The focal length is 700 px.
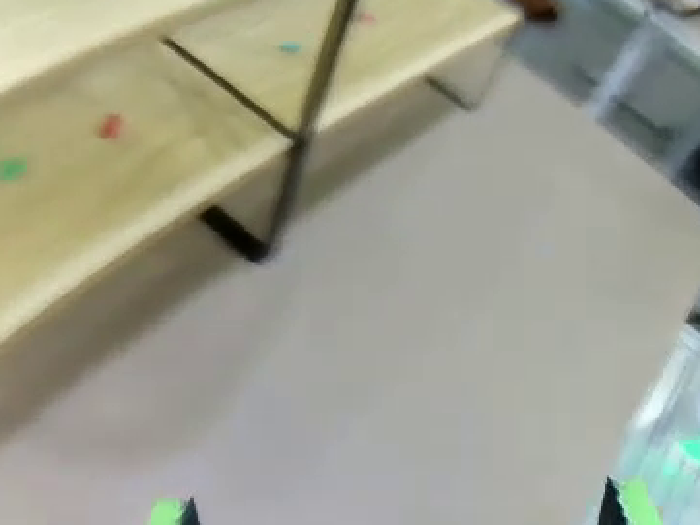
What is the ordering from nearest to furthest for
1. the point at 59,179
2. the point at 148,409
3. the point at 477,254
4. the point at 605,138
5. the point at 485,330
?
the point at 59,179 < the point at 148,409 < the point at 485,330 < the point at 477,254 < the point at 605,138

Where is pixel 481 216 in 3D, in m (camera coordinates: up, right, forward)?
(0.056, 0.154, 0.816)

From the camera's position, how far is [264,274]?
0.68 m

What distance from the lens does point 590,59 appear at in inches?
119.94

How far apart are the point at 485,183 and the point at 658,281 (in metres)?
0.26

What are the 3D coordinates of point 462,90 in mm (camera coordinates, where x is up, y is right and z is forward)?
(244, 155, 963)

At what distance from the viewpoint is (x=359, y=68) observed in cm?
65.7

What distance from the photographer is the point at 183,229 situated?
685mm

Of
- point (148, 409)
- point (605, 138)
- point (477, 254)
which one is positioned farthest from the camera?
point (605, 138)

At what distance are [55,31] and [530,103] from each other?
2.657 ft

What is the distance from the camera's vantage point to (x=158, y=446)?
0.54 m

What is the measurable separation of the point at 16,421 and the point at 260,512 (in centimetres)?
21.3

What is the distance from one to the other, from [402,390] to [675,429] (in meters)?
0.48

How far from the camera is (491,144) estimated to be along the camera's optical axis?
2.974 feet

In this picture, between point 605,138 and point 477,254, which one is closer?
point 477,254

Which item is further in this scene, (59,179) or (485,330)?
(485,330)

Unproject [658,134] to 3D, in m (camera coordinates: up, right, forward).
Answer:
(0.569, 1.302, 2.782)

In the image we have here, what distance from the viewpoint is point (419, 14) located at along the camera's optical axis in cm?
75.5

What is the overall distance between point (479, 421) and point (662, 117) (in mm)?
2687

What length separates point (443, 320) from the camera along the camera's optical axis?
0.71 meters

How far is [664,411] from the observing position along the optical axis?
906 millimetres

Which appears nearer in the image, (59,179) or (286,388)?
(59,179)

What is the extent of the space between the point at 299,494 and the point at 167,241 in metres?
0.28
